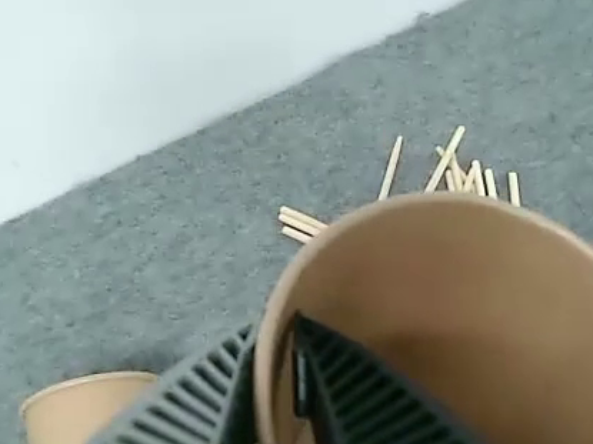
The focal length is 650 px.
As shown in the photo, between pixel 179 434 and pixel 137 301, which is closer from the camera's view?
pixel 179 434

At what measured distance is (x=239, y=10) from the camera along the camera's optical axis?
0.398 metres

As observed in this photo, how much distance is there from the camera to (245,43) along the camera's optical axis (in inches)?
15.67

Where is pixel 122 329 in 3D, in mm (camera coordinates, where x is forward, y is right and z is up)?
(332, -87, -54)

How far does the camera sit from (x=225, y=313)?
1.102ft

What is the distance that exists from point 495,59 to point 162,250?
0.742ft

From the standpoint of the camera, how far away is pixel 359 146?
37.1 cm

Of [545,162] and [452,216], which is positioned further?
[545,162]

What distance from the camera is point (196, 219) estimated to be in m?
0.359

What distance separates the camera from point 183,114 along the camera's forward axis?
1.265 feet

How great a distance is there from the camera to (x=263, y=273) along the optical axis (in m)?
0.346

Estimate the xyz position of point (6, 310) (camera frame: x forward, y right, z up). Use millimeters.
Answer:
(338, -146, -45)

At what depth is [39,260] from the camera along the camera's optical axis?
34.6cm

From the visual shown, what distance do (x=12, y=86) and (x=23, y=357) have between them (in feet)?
0.526

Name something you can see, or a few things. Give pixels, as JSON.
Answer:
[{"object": "held cup", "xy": [497, 349]}]

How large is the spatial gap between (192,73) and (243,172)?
7.3cm

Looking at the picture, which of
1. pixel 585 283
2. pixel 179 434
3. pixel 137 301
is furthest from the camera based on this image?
pixel 137 301

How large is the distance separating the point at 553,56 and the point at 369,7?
116 mm
